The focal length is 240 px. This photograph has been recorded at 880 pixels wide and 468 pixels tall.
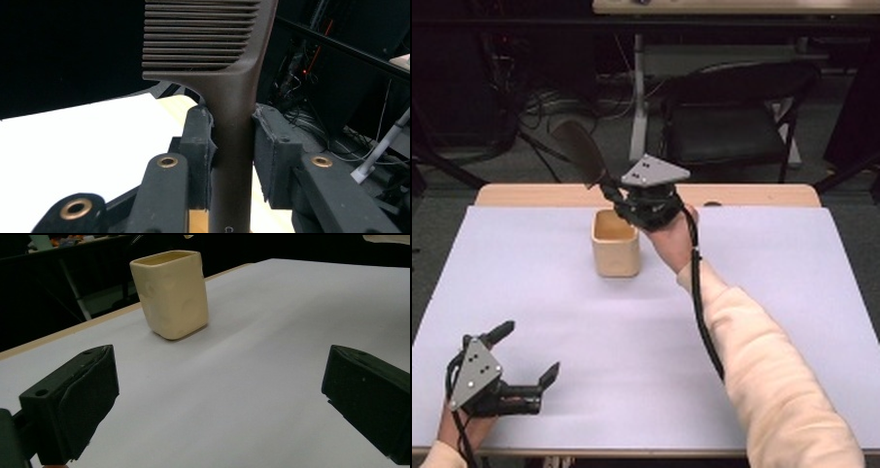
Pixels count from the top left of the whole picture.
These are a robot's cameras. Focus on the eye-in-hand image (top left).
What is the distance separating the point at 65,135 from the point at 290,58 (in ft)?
5.222

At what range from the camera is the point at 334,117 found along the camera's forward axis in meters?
1.506

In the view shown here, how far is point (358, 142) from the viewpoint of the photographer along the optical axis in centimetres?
165.3

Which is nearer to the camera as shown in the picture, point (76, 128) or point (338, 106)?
point (76, 128)

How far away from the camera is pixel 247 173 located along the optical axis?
0.309ft

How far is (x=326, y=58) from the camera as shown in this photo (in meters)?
1.626

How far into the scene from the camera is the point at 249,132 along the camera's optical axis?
0.298 ft

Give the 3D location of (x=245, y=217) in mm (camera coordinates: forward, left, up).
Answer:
(98, -16, -40)

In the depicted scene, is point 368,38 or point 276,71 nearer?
point 368,38

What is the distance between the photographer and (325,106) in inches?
63.10

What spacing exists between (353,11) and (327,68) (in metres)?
0.363

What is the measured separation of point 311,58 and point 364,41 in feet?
1.379

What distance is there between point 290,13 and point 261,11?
5.032 feet

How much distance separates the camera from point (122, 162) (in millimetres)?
352

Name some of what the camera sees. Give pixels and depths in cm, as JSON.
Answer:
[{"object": "comb", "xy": [214, 37], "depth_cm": 8.0}]

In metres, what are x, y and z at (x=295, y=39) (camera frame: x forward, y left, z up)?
(1.681, -0.639, 0.537)

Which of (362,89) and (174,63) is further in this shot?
(362,89)

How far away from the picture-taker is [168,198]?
0.056m
